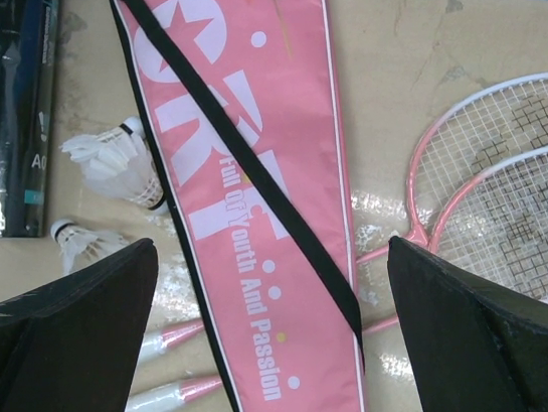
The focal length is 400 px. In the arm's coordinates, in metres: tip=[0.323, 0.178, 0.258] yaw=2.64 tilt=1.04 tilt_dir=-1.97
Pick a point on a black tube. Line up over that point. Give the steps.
Black tube: at (20, 20)
Where the gripper would land: (316, 255)
Gap right in the image ≈ -0.300 m
Gap up in the image ≈ 0.241 m
Image right, in the arm's axes = (cos(yaw), sin(yaw)) = (cos(2.64), sin(2.64)) = (-0.877, 0.481)
Image up, in the arm's axes = (-sin(yaw), cos(yaw)) = (-0.481, -0.877)
Move = gap right × image right + gap up × image up = -0.300 × (-0.877, 0.481) + 0.241 × (-0.481, -0.877) = (0.147, -0.356) m
Goal = tip + move = (0.323, 0.178) + (0.147, -0.356) = (0.470, -0.178) m
Distance to move = √(0.147² + (-0.356)²) = 0.385 m
Lined up to begin with (within 0.02 m)? 0.385 ≥ 0.02, so no
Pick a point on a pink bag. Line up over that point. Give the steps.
Pink bag: at (248, 142)
Where the gripper would land: (316, 255)
Gap right in the image ≈ -0.064 m
Gap up in the image ≈ 0.108 m
Image right, in the arm's axes = (cos(yaw), sin(yaw)) = (cos(2.64), sin(2.64)) = (-0.877, 0.481)
Image up, in the arm's axes = (-sin(yaw), cos(yaw)) = (-0.481, -0.877)
Move = gap right × image right + gap up × image up = -0.064 × (-0.877, 0.481) + 0.108 × (-0.481, -0.877) = (0.004, -0.126) m
Goal = tip + move = (0.323, 0.178) + (0.004, -0.126) = (0.327, 0.052) m
Distance to move = √(0.004² + (-0.126)²) = 0.126 m
Lined up to begin with (within 0.02 m)? 0.126 ≥ 0.02, so no
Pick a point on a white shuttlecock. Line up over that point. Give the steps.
White shuttlecock: at (114, 159)
Where the gripper would land: (316, 255)
Gap right in the image ≈ -0.193 m
Gap up in the image ≈ 0.092 m
Image right, in the arm's axes = (cos(yaw), sin(yaw)) = (cos(2.64), sin(2.64)) = (-0.877, 0.481)
Image up, in the arm's axes = (-sin(yaw), cos(yaw)) = (-0.481, -0.877)
Move = gap right × image right + gap up × image up = -0.193 × (-0.877, 0.481) + 0.092 × (-0.481, -0.877) = (0.125, -0.174) m
Goal = tip + move = (0.323, 0.178) + (0.125, -0.174) = (0.448, 0.004) m
Distance to move = √(0.125² + (-0.174)²) = 0.214 m
Lined up to begin with (within 0.02 m)? 0.214 ≥ 0.02, so no
